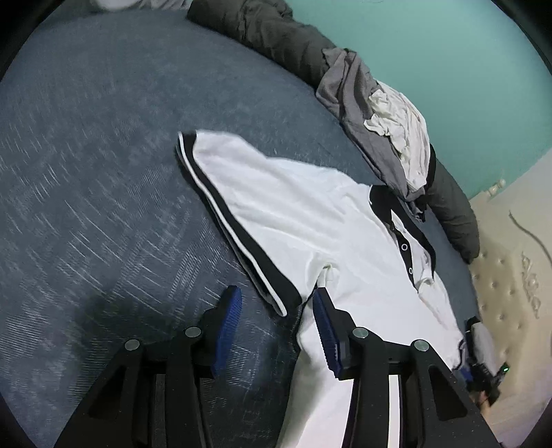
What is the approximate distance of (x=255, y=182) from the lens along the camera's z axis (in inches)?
6.64

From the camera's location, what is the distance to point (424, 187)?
54.8 centimetres

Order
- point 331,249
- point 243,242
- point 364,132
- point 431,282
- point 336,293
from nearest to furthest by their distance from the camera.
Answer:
1. point 243,242
2. point 336,293
3. point 331,249
4. point 431,282
5. point 364,132

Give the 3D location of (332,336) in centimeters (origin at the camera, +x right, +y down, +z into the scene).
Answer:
(2.2, 4.2, 7.7)

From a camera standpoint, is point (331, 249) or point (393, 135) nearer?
point (331, 249)

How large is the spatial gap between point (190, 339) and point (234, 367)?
50mm

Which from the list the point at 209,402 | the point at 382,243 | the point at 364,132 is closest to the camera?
the point at 209,402

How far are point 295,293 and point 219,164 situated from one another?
4.44 inches

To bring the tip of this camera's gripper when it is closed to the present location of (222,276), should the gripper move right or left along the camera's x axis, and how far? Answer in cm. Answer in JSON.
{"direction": "left", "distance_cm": 3.3}

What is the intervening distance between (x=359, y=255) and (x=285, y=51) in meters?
0.61

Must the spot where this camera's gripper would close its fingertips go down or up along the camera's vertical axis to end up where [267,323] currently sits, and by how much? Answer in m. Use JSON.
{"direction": "down", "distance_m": 0.023}

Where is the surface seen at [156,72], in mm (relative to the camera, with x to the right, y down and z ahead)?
(-155, -207, 180)

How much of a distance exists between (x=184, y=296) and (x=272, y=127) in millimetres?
236

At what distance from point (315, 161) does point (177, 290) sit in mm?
241

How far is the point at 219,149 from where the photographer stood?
0.16 m

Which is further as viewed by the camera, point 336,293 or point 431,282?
point 431,282

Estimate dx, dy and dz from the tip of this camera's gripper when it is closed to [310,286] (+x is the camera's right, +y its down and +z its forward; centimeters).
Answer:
(2.5, 0.5, 2.4)

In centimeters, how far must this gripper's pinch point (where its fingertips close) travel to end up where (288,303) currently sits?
1.4

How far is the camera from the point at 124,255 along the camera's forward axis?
93mm

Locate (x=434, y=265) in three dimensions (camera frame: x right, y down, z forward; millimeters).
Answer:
(369, 74, 392)

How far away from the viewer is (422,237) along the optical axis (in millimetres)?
420

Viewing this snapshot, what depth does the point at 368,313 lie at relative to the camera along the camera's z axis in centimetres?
18.6

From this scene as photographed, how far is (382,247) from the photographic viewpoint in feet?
0.90

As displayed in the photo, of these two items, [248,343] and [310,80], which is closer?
[248,343]

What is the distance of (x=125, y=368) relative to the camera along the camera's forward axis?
4.9cm

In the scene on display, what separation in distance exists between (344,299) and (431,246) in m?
0.40

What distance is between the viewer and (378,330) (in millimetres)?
185
